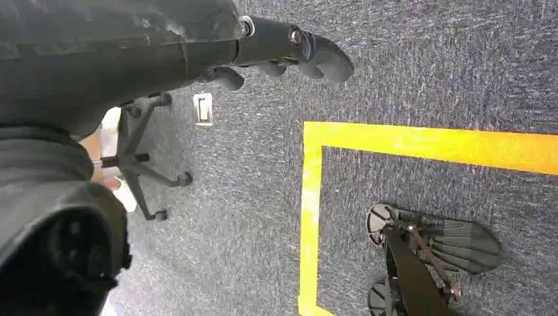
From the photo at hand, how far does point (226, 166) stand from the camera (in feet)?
2.510

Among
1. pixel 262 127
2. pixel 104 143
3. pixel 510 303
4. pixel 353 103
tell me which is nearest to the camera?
pixel 510 303

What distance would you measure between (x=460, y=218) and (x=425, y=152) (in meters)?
0.110

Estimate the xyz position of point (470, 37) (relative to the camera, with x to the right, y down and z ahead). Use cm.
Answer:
(26.5, -17.3, 39.6)

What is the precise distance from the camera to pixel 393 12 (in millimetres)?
456

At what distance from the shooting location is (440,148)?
0.429 m

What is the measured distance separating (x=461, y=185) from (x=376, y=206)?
137 millimetres

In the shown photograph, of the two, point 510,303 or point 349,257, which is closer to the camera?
point 510,303

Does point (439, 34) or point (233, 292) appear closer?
point (439, 34)

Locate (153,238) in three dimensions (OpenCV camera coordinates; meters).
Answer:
(-0.490, 0.299, 1.056)

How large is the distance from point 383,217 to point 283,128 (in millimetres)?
280

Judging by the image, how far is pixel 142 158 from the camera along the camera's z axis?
40.39 inches

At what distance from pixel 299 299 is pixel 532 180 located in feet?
1.606

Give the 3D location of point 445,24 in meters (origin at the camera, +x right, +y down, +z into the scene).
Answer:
(0.240, -0.201, 0.413)

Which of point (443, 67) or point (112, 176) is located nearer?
point (443, 67)

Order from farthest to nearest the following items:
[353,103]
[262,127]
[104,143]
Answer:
[104,143] → [262,127] → [353,103]

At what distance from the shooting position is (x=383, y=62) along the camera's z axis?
476 millimetres

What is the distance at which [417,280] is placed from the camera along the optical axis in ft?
0.961

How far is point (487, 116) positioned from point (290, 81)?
0.362 m

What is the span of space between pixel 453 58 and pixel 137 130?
87.4 centimetres

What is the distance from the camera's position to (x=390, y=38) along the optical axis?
464mm

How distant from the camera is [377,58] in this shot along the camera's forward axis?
0.481 meters

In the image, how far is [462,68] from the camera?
404mm
